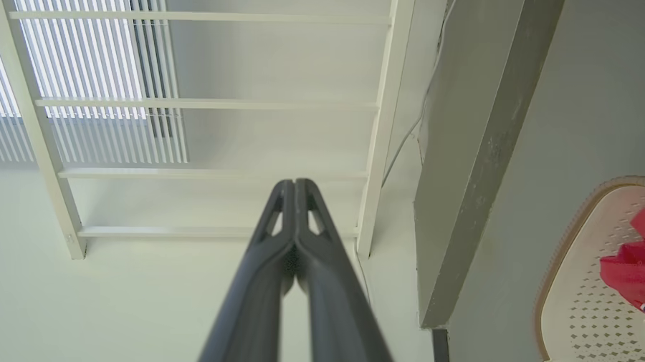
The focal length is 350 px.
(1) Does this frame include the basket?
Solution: yes
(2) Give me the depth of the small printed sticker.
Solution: not visible
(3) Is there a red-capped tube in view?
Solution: no
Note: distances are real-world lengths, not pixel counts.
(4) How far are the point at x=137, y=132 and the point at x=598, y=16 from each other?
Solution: 104.0 cm
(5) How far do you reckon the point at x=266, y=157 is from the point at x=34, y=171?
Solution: 76.9 cm
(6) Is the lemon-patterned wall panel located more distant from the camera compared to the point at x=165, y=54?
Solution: not in this picture
